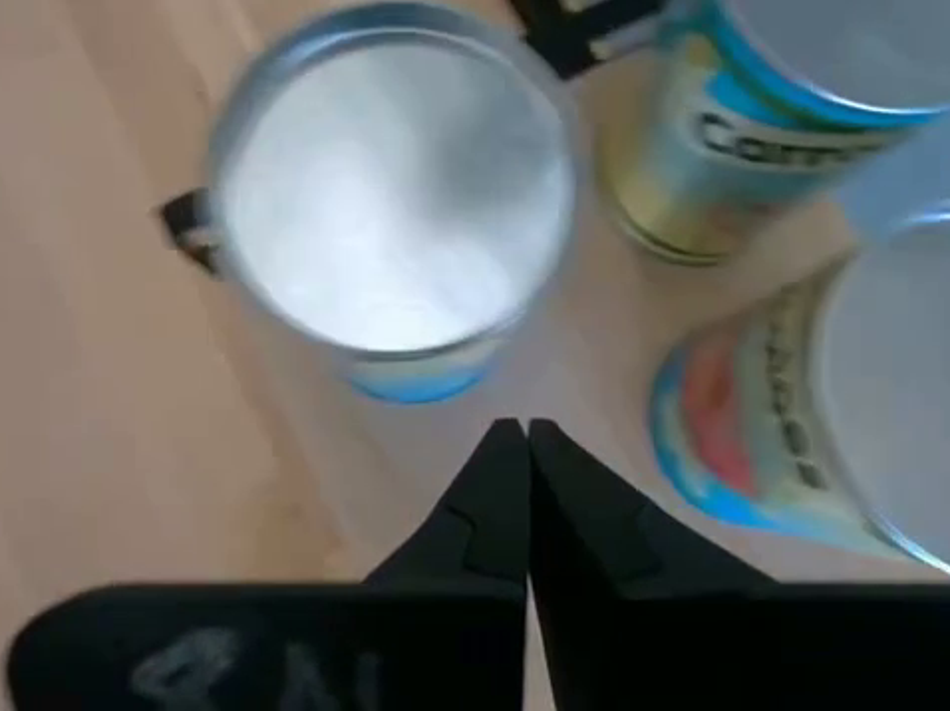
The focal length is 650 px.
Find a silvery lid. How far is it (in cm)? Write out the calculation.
Location: (394, 145)
Opposite edges: (216, 171), (575, 185)
Size in pixels = √((575 - 216)² + (185 - 171)²) = 359 px
Physical size ≈ 6.5 cm
Distance from the camera = focal length · physical size / size in pixels = 650 · 6.5 / 359 = 11.8 cm
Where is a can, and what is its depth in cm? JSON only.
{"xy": [801, 76], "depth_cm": 11.9}
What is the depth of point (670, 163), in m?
0.165
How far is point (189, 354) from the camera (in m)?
0.353
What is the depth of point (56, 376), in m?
0.350
